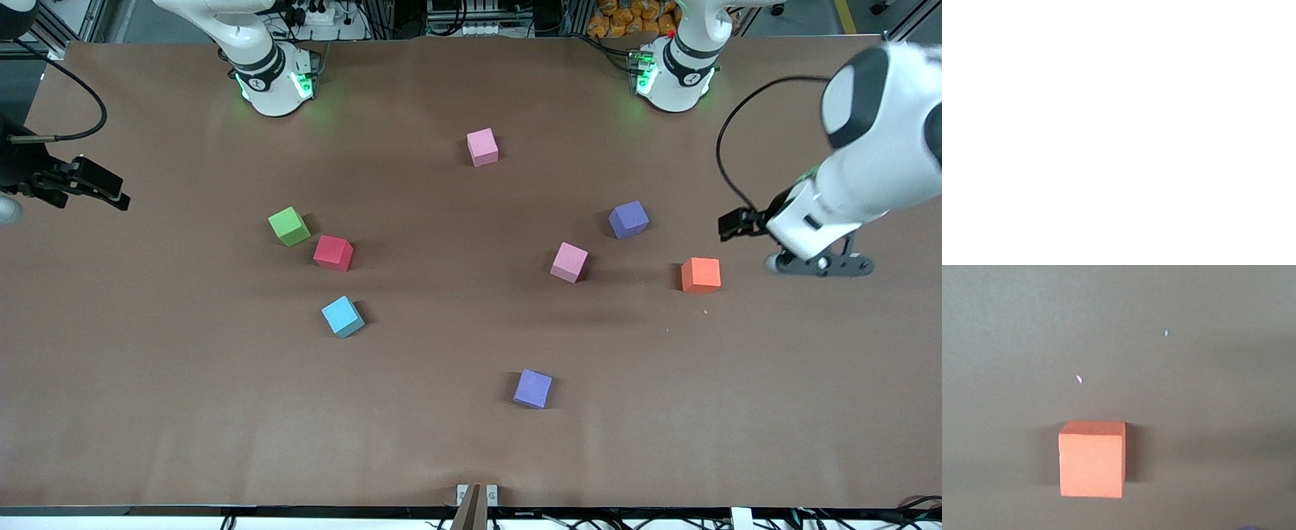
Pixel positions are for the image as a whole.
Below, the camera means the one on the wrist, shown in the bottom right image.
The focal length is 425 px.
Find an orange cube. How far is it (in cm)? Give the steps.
Position in the image: (1093, 459)
Edges: (1059, 459), (1126, 459)
Size in the image = 1126 − 1059 = 67 px
Actual size ≈ 6.3 cm
Depth = focal length × actual size / size in the image = 425 × 6.3 / 67 = 40.0 cm
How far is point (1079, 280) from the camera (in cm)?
41.2
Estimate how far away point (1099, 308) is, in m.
0.419
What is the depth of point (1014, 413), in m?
0.450
